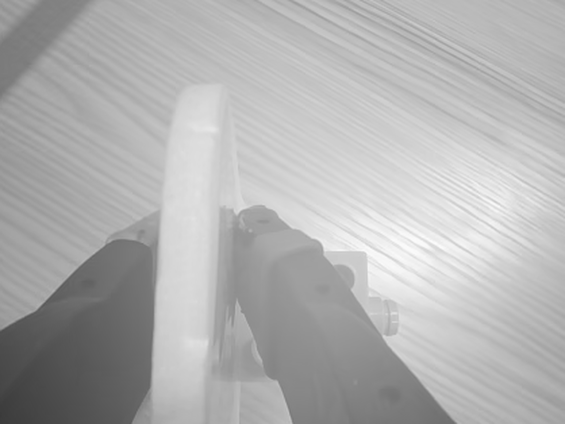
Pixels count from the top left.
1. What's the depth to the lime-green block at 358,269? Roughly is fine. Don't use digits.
fourteen centimetres
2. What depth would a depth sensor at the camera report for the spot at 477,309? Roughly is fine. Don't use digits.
twenty centimetres
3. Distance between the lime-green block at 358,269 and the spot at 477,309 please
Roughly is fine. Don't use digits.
eight centimetres
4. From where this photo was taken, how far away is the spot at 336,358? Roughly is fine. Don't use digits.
seven centimetres
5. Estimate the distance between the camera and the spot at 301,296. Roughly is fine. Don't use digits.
nine centimetres
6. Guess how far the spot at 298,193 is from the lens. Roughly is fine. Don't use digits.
twenty-one centimetres
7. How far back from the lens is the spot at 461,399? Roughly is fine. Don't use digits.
nineteen centimetres
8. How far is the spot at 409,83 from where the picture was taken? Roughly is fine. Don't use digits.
twenty-three centimetres
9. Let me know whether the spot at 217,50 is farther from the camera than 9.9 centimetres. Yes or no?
yes
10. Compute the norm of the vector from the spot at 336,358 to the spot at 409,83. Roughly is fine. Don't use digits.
eighteen centimetres
